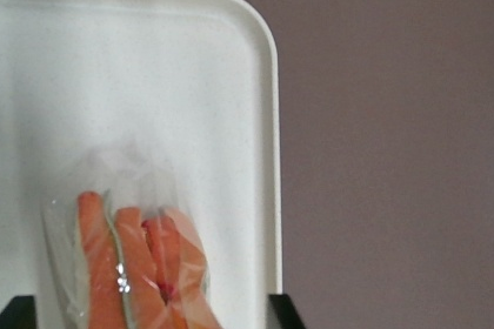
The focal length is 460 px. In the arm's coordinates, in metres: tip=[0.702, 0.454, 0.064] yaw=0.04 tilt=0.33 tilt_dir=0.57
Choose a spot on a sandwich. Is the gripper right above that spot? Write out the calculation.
Sandwich: at (149, 320)
Where the gripper would land: (147, 293)
Offset right in the picture ≈ 0.000 m
Offset up in the picture ≈ -0.008 m
Picture right, in the arm's axes = (cos(yaw), sin(yaw)) = (cos(0.04), sin(0.04)) = (0.999, 0.040)
Picture up, in the arm's axes = (-sin(yaw), cos(yaw)) = (-0.040, 0.999)
Move = offset right · picture right + offset up · picture up = 0.000 · (0.999, 0.040) + (-0.008) · (-0.040, 0.999) = (0.000, -0.008) m
Target = tip + move = (0.702, 0.454) + (0.000, -0.008) = (0.702, 0.446) m
Distance to move = √(0.000² + (-0.008)²) = 0.008 m
Lined up (within 0.02 m)? 0.008 < 0.02, so yes
